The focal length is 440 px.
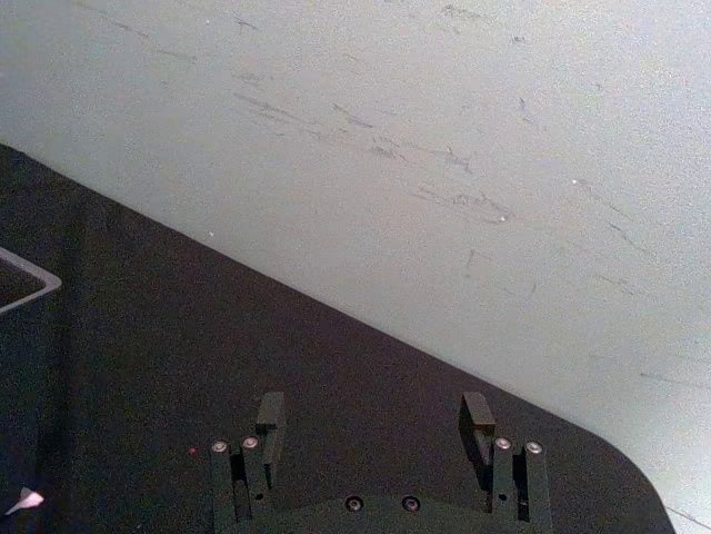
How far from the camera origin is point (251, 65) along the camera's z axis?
0.40 meters

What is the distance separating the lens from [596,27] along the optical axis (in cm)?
31.4

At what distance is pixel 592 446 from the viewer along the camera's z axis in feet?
1.28

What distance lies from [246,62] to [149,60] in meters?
0.10

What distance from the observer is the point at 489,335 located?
422 mm

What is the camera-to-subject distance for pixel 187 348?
332 millimetres

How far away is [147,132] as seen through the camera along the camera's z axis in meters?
0.45

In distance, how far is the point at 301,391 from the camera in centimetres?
33.5

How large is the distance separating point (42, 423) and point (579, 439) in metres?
0.41

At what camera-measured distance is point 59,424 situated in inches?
10.01

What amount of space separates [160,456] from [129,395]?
49mm

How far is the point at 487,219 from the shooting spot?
0.38 m

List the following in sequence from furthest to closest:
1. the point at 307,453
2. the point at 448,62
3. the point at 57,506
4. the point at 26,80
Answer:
the point at 26,80
the point at 448,62
the point at 307,453
the point at 57,506

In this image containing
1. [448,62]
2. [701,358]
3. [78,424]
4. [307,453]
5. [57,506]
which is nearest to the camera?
[57,506]

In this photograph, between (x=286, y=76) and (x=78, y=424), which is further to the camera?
(x=286, y=76)

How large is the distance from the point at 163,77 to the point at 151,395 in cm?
30.6

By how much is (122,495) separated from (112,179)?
0.36 m

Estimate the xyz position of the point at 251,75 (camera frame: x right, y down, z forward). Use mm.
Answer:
(-93, -176, 399)

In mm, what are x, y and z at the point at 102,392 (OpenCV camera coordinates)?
(-161, 80, 280)

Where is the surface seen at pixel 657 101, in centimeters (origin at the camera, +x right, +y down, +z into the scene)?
(22.4, -12.2, 31.9)

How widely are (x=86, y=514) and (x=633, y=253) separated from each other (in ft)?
1.38

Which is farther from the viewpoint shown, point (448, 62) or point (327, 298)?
point (327, 298)
